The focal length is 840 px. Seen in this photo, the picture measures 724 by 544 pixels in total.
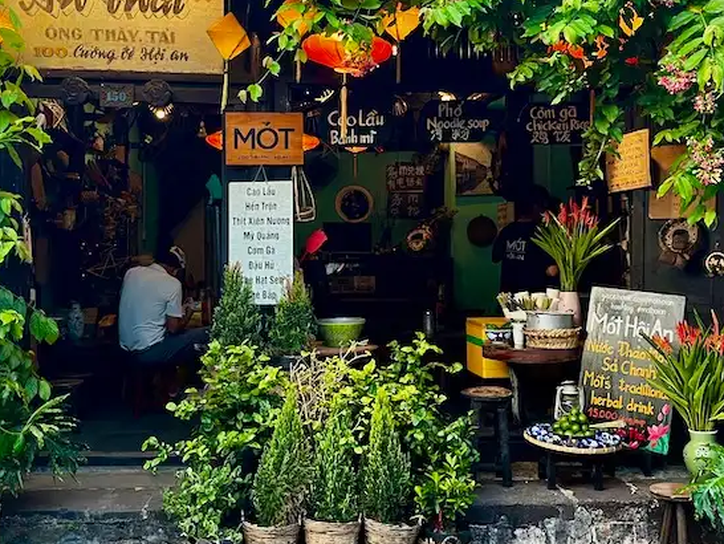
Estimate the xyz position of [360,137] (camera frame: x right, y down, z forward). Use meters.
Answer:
(-0.02, -1.26, 7.82)

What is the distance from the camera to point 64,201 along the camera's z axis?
10294 millimetres

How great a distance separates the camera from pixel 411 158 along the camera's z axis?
43.1 feet

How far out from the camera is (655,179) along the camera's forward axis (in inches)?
270

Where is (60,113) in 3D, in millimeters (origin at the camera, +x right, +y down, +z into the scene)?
(-2933, -1539, 8064)

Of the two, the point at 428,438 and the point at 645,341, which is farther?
the point at 645,341

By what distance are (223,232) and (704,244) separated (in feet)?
12.5

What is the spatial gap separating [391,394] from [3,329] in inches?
100

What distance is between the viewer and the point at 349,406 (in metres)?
5.85

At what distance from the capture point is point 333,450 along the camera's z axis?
18.1 ft

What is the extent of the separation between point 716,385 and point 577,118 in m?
3.17

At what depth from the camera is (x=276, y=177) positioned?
687cm

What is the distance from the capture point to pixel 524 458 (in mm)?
7118

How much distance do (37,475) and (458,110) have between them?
4954 millimetres

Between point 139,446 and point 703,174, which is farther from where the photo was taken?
point 139,446

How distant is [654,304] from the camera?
6.79m

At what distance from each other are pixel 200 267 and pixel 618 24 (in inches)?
332

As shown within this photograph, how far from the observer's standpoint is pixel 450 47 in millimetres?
6091

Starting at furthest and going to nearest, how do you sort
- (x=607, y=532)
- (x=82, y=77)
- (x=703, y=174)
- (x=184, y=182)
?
(x=184, y=182) > (x=82, y=77) > (x=607, y=532) > (x=703, y=174)

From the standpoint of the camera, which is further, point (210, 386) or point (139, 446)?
point (139, 446)

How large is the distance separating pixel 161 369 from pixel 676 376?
531cm

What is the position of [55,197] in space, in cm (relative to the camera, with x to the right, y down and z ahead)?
(-369, -90, 1003)

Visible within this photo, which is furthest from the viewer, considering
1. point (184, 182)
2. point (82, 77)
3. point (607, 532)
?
point (184, 182)
